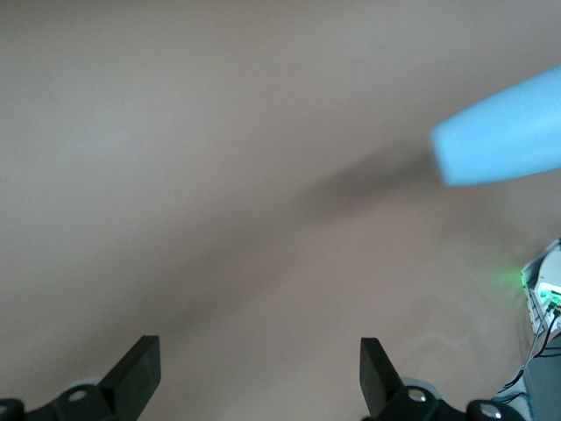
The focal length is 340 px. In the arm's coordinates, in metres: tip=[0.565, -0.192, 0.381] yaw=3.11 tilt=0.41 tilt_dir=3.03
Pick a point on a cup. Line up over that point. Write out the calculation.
Cup: pixel (500, 140)
Where the gripper would land: (174, 228)
Error right in the picture ~ 0.235 m
Error up in the picture ~ 0.105 m
Picture right, in the arm's axes = (cos(yaw), sin(yaw)) = (cos(3.11), sin(3.11)) = (-1.000, 0.032)
Picture up, in the arm's axes = (-sin(yaw), cos(yaw)) = (-0.032, -1.000)
Move = error right * picture right + error up * picture up = 0.235 * (-1.000, 0.032) + 0.105 * (-0.032, -1.000) = (-0.238, -0.097) m
Goal = tip + move = (0.565, -0.192) + (-0.238, -0.097) = (0.327, -0.289) m
Length of the move = sqrt((-0.238)**2 + (-0.097)**2) = 0.257 m
Lined up to begin with (within 0.02 m)? 0.257 >= 0.02, so no
